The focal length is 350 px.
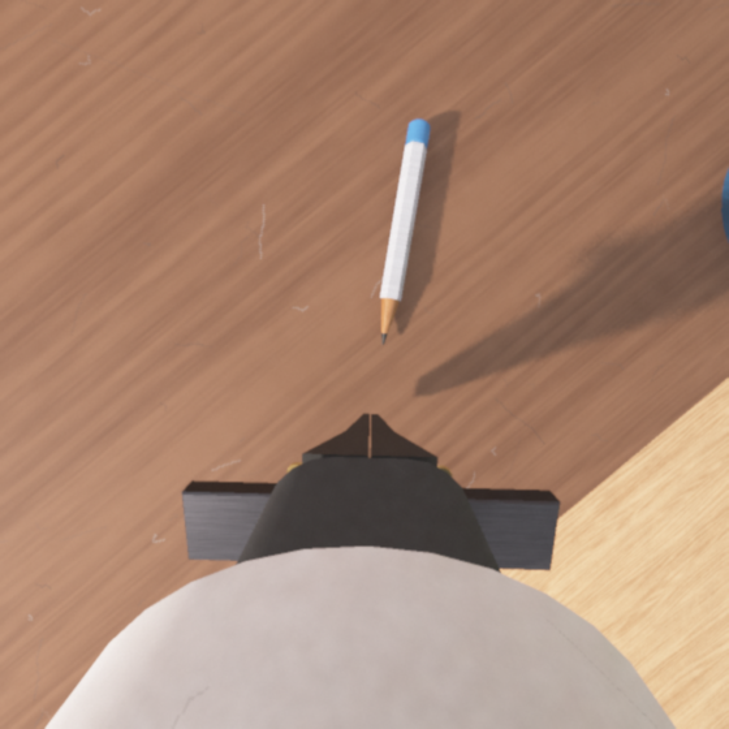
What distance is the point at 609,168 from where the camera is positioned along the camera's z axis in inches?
6.65

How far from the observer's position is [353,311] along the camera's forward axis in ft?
0.542

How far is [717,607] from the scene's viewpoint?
3.682 feet

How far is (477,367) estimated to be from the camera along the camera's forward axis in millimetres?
172

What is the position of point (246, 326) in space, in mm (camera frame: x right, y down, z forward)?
(-55, -18, 162)

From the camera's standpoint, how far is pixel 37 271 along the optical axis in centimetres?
15.3

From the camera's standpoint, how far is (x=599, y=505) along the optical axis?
105.7 centimetres

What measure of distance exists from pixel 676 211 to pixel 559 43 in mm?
99

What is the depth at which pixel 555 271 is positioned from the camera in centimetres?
17.1

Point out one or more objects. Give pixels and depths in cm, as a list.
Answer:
- pencil (404, 221): 15.4 cm

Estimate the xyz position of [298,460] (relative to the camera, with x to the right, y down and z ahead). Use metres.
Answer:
(-0.032, 0.047, 0.169)

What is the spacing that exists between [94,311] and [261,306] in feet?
0.243

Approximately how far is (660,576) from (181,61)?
5.267ft

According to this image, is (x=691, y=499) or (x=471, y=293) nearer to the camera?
(x=471, y=293)

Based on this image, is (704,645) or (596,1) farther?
(704,645)

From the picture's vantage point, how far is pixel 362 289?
6.48 inches

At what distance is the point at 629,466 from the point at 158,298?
1.317m

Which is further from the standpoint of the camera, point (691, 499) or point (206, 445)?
point (691, 499)
